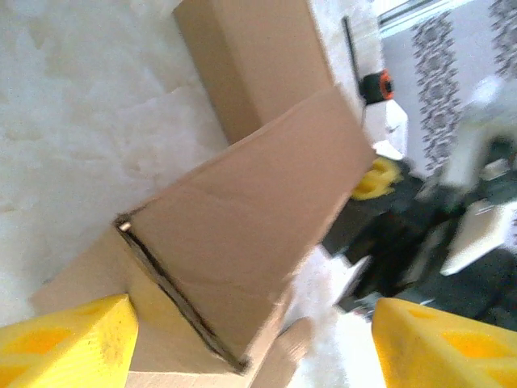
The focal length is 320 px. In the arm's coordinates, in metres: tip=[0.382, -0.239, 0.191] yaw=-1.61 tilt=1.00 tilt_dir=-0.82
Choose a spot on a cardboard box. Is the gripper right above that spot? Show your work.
Cardboard box: pixel (257, 52)
Spot straight below the gripper: (64, 279)
Offset right in the picture ≈ 0.117 m
Offset up in the picture ≈ 0.197 m
Picture right, in the arm's axes = (cos(yaw), sin(yaw)) = (cos(-1.61), sin(-1.61)) = (-0.039, -0.999)
Picture up, in the arm's axes = (-sin(yaw), cos(yaw)) = (0.999, -0.039)
Move = offset right × picture right + offset up × picture up = 0.117 × (-0.039, -0.999) + 0.197 × (0.999, -0.039) = (0.192, -0.125) m
New position = tip + move = (0.382, -0.239) + (0.192, -0.125) = (0.574, -0.364) m
Length of the move = √(0.192² + (-0.125)²) = 0.229 m
Lined up (within 0.02 m)? 0.229 ≥ 0.02, so no
